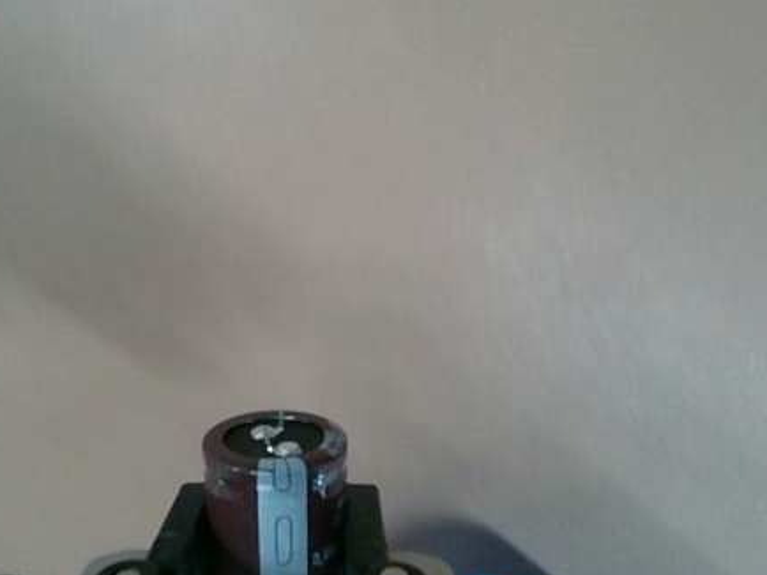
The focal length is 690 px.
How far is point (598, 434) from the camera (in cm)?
25.7
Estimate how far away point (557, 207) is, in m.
0.240
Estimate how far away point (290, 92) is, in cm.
23.4
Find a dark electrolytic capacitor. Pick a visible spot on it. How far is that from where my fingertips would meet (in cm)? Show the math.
Where the fingertips would meet: pixel (277, 548), depth ≈ 16.4 cm
Dark electrolytic capacitor: pixel (273, 462), depth ≈ 12.9 cm
Ahead = object depth - fingertip depth = 12.9 - 16.4 = -3.5 cm
Right of the fingertips ≈ 0.1 cm
Down from the fingertips ≈ -2.9 cm
Total distance = √(ahead² + right² + down²) = √((-3.5)² + 0.1² + (-2.9)²) = 4.5 cm
